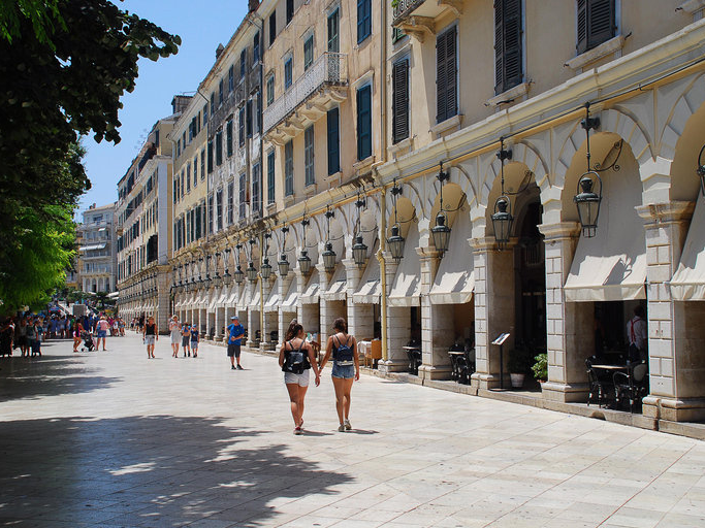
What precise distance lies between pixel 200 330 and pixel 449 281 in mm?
32149

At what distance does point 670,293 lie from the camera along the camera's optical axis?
33.9 feet

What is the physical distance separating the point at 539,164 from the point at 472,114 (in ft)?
9.23

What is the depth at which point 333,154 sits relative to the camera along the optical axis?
23615 mm

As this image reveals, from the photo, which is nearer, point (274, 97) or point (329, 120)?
point (329, 120)

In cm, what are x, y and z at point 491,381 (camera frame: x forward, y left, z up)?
(1501, -296, -249)

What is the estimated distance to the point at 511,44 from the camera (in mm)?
14309

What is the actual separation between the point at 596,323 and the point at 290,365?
7842 millimetres

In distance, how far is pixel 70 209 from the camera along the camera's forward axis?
27.3 metres

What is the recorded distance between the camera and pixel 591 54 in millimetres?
12030

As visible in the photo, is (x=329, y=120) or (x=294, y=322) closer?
(x=294, y=322)

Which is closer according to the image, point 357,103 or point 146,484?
point 146,484

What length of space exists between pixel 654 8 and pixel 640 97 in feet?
4.39

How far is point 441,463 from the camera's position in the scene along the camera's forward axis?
8524 mm

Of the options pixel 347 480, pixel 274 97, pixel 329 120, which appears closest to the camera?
pixel 347 480

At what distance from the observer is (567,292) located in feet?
41.6

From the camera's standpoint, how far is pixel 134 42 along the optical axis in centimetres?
846

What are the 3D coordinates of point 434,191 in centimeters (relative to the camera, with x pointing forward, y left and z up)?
(1755, -202, 180)

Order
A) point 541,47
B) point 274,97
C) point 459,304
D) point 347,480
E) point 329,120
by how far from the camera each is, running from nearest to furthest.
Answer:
point 347,480 < point 541,47 < point 459,304 < point 329,120 < point 274,97

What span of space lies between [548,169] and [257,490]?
28.5ft

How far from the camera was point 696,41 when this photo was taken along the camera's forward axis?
997 centimetres

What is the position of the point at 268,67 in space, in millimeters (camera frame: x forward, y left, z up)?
(31128, 3649, 8595)

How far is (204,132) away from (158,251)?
54.9 ft
